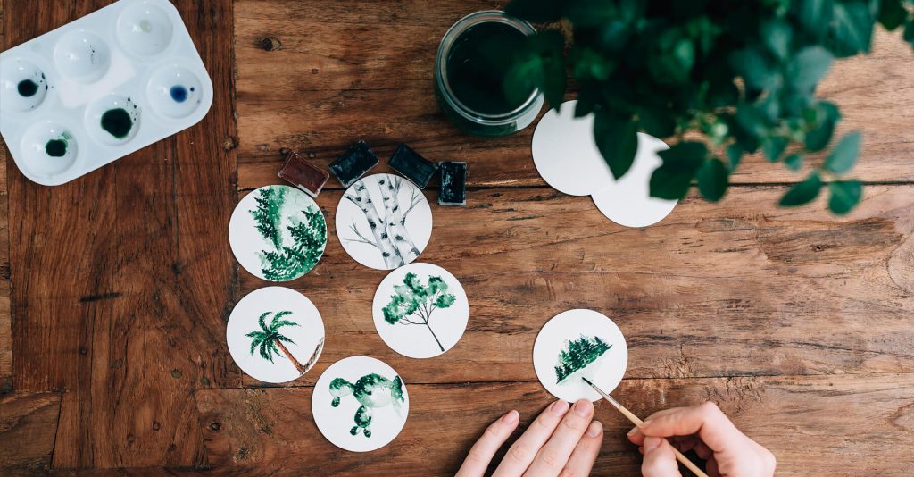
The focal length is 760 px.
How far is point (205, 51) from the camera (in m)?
0.552
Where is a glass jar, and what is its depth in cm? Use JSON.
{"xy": [480, 82], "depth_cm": 50.3}
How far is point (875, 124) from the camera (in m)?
0.563
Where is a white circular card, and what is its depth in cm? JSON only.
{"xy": [420, 310], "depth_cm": 55.2}
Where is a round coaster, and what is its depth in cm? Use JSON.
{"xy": [275, 334], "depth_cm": 55.1}
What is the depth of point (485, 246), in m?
0.557
